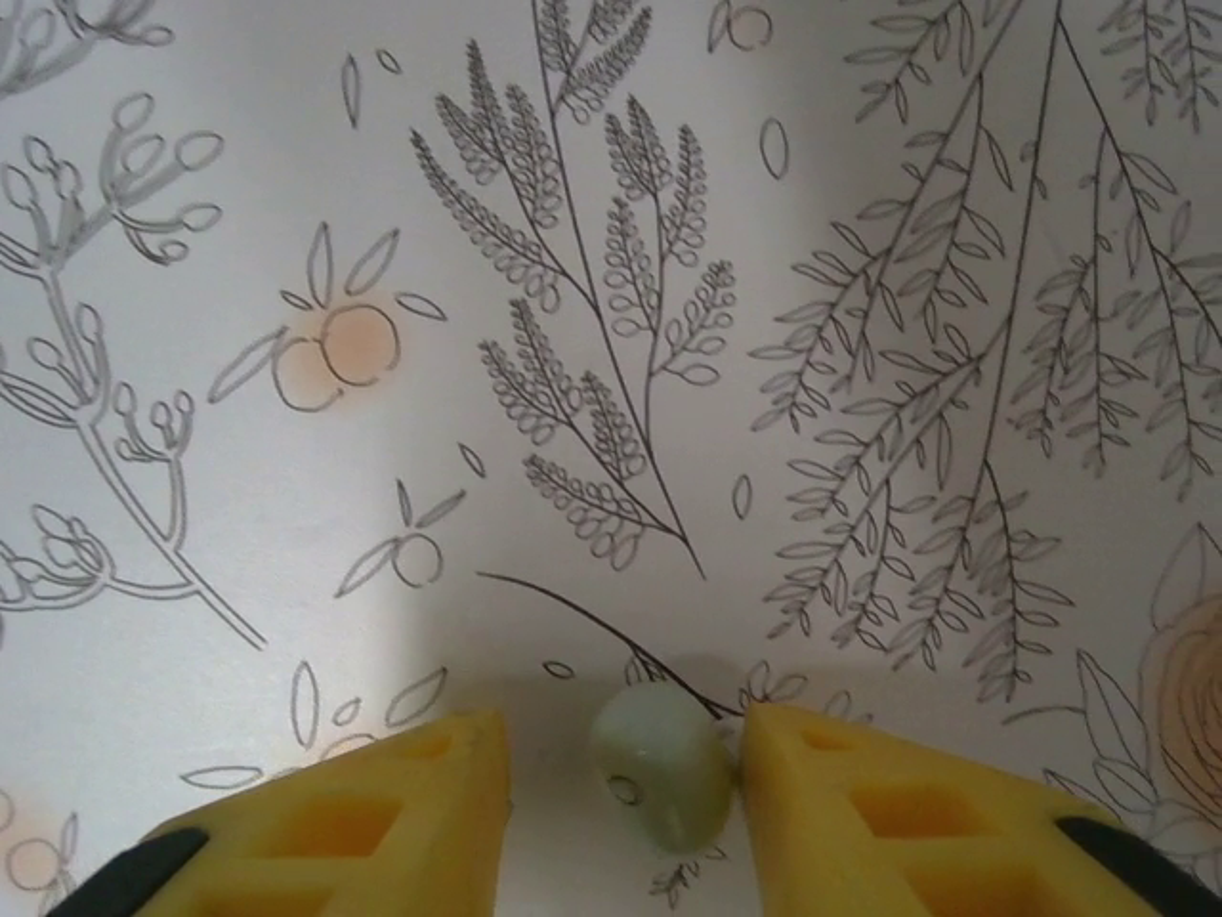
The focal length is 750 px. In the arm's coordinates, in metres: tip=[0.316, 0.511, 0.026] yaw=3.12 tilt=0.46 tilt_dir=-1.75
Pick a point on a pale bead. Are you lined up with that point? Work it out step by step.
Pale bead: pixel (663, 763)
Going straight down, the gripper lands at: (625, 739)
Error right in the image ≈ 0.005 m
Error up in the image ≈ -0.002 m
Image right, in the arm's axes = (cos(yaw), sin(yaw)) = (cos(3.12), sin(3.12)) = (-1.000, 0.022)
Image up, in the arm's axes = (-sin(yaw), cos(yaw)) = (-0.022, -1.000)
Move = error right × image right + error up × image up = 0.005 × (-1.000, 0.022) + (-0.002) × (-0.022, -1.000) = (-0.005, 0.002) m
Target = tip + move = (0.316, 0.511) + (-0.005, 0.002) = (0.311, 0.513) m
Length of the move = √((-0.005)² + 0.002²) = 0.005 m
Lined up (within 0.02 m)? 0.005 < 0.02, so yes
